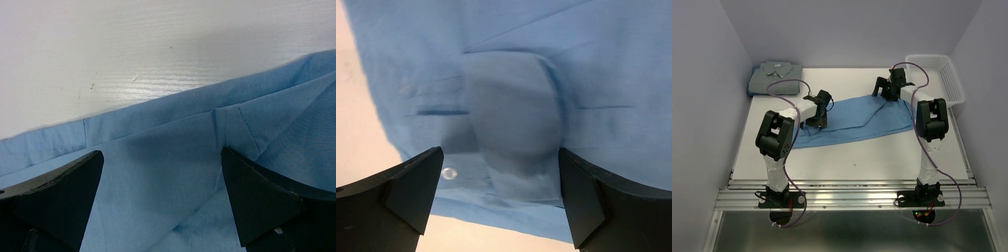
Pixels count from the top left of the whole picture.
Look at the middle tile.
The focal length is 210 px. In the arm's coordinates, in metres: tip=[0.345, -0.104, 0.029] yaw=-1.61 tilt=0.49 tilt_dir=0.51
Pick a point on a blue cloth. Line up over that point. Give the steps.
Blue cloth: at (509, 105)
Spot straight below the gripper: (499, 147)
Offset right in the image ≈ 0.008 m
Offset up in the image ≈ 0.034 m
Image right, in the arm's axes = (cos(yaw), sin(yaw)) = (cos(-1.61), sin(-1.61)) = (-0.039, -0.999)
Image up, in the arm's axes = (-sin(yaw), cos(yaw)) = (0.999, -0.039)
Move = offset right * image right + offset up * image up = 0.008 * (-0.039, -0.999) + 0.034 * (0.999, -0.039) = (0.034, -0.009) m
Goal = tip + move = (0.345, -0.104) + (0.034, -0.009) = (0.379, -0.113) m
Length of the move = sqrt(0.034^2 + (-0.009)^2) = 0.035 m
Lined up already (within 0.02 m)? 0.035 >= 0.02, so no
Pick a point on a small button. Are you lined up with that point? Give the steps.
Small button: at (449, 172)
Spot straight below the gripper: (499, 147)
Offset right in the image ≈ -0.048 m
Offset up in the image ≈ -0.035 m
Image right, in the arm's axes = (cos(yaw), sin(yaw)) = (cos(-1.61), sin(-1.61)) = (-0.039, -0.999)
Image up, in the arm's axes = (-sin(yaw), cos(yaw)) = (0.999, -0.039)
Move = offset right * image right + offset up * image up = -0.048 * (-0.039, -0.999) + (-0.035) * (0.999, -0.039) = (-0.033, 0.049) m
Goal = tip + move = (0.345, -0.104) + (-0.033, 0.049) = (0.312, -0.055) m
Length of the move = sqrt((-0.033)^2 + 0.049^2) = 0.059 m
Lined up (within 0.02 m)? 0.059 >= 0.02, so no
